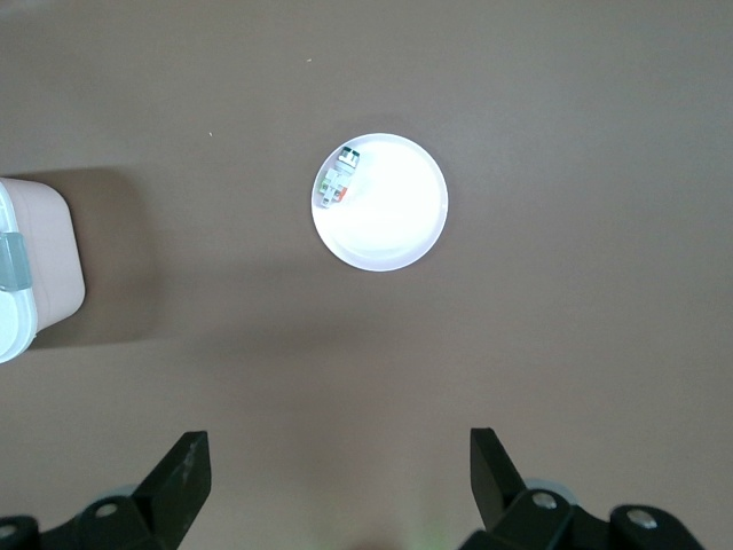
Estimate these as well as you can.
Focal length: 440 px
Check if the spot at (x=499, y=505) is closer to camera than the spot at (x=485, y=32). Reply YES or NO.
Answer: YES
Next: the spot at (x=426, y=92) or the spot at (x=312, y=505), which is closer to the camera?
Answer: spot at (x=426, y=92)
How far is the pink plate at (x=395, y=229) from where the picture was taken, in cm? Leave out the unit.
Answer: 61.9
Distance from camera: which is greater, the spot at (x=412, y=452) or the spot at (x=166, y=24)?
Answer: spot at (x=412, y=452)
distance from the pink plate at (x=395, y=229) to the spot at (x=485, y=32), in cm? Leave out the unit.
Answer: 28.1
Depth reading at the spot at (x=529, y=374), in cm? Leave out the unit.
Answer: 65.1
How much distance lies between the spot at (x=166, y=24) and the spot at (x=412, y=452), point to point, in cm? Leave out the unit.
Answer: 70.0
